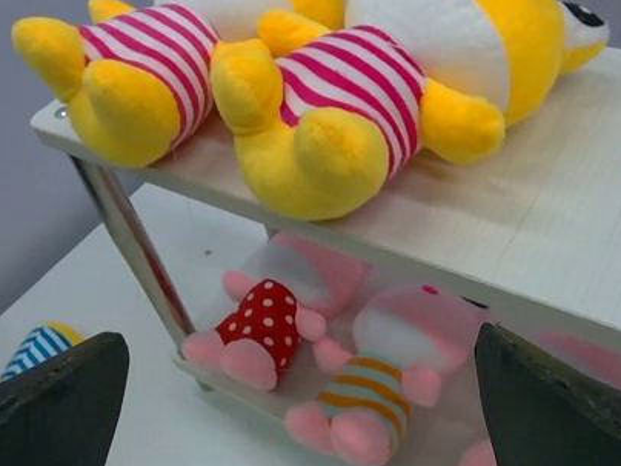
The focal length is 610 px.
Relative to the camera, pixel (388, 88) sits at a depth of 26.2 centimetres.
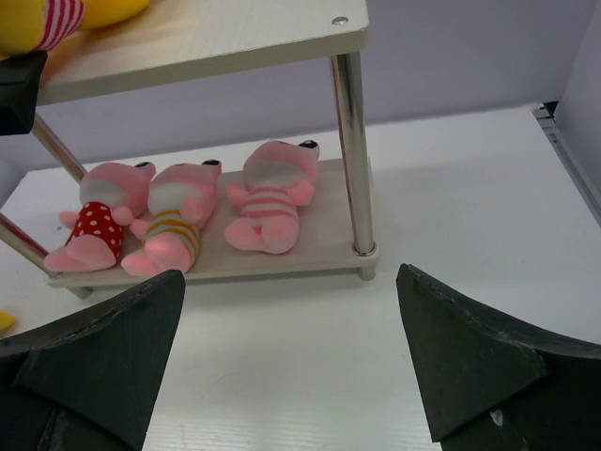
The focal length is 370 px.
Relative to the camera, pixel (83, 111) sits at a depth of 74.5 centimetres.
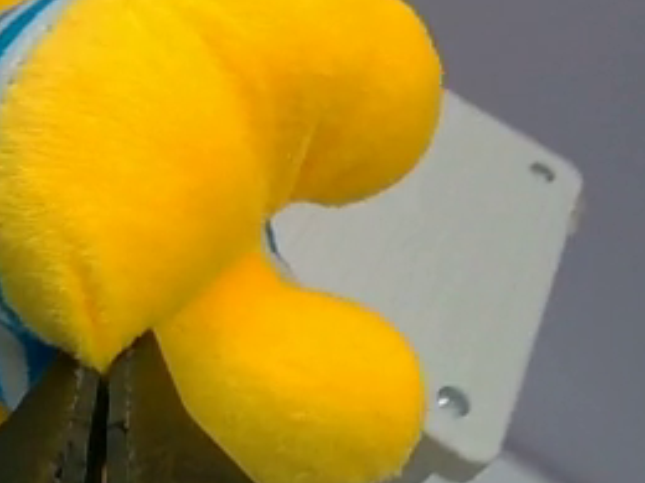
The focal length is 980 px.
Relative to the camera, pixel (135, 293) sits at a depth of 12.6 centimetres.
